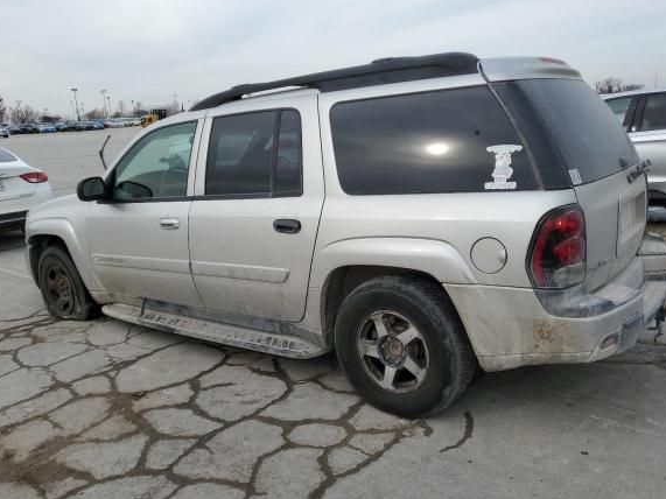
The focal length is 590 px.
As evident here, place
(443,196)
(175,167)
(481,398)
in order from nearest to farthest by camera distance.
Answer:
1. (443,196)
2. (481,398)
3. (175,167)

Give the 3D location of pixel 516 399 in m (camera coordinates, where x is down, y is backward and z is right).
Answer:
(0.81, -3.20, 1.00)

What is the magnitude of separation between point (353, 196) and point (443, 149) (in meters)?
0.53

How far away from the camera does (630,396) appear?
10.3ft

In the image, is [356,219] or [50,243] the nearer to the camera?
[356,219]

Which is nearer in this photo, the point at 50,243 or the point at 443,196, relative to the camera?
the point at 443,196

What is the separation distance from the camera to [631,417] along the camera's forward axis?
9.60 ft

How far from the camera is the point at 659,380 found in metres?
3.28

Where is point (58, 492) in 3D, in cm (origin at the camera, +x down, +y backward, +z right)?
(108, -267, -122)

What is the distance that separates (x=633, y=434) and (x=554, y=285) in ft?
2.96

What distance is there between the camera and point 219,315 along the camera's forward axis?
12.7 ft

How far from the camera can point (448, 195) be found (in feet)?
8.93

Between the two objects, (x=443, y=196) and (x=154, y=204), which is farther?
(x=154, y=204)

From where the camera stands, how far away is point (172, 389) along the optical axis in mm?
3607

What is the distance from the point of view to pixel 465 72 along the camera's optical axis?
283 cm

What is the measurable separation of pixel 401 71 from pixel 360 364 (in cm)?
154

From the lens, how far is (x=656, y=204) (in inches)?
276

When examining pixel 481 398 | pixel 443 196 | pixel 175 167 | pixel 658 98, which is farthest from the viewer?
pixel 658 98

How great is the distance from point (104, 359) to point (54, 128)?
3355 inches

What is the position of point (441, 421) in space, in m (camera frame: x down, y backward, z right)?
(0.88, -3.02, 0.55)

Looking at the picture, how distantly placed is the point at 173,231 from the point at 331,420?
1.62 metres

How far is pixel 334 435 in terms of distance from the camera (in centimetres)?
296

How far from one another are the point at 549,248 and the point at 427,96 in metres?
0.97
